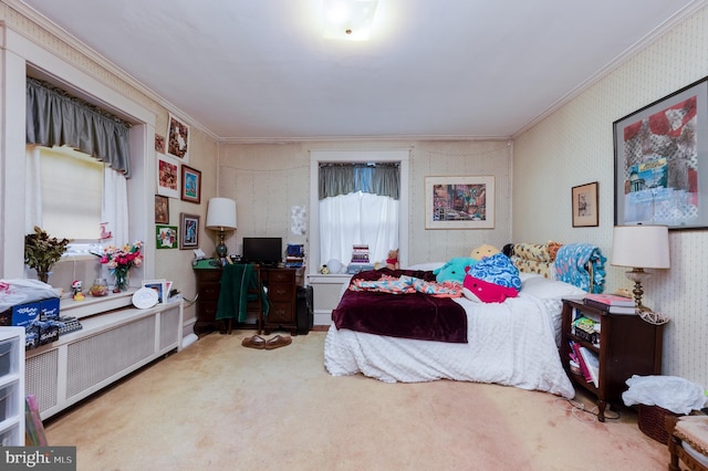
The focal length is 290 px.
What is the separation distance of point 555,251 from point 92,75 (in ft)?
14.0

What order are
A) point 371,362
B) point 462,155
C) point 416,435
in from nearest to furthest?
point 416,435 < point 371,362 < point 462,155

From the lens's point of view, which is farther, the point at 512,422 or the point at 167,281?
the point at 167,281

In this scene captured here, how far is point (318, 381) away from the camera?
92.0 inches

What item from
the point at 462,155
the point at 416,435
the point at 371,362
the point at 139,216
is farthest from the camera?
the point at 462,155

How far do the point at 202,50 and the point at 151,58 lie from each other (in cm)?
49

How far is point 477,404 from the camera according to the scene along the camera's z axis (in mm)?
2057

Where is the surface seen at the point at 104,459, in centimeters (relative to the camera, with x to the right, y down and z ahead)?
(-129, 116, 150)

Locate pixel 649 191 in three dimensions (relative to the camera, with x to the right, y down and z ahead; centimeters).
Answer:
(206, -30, 203)

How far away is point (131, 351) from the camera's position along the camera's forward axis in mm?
2328

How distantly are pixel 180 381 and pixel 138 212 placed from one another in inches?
64.7

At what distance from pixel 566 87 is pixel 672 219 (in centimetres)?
151

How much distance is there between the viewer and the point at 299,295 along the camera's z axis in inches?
140

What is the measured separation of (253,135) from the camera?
13.2ft

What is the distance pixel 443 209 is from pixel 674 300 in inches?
97.3

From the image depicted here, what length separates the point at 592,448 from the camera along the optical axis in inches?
64.0

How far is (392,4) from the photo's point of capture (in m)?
1.74

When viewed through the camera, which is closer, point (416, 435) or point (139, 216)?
point (416, 435)

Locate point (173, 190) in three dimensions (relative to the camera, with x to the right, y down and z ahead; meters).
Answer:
(-1.98, -0.49, 3.19)

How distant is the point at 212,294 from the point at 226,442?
2215 mm

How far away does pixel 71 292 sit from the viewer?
232 centimetres

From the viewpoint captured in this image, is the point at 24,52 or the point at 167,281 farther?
the point at 167,281

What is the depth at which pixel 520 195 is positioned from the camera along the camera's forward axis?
12.5ft
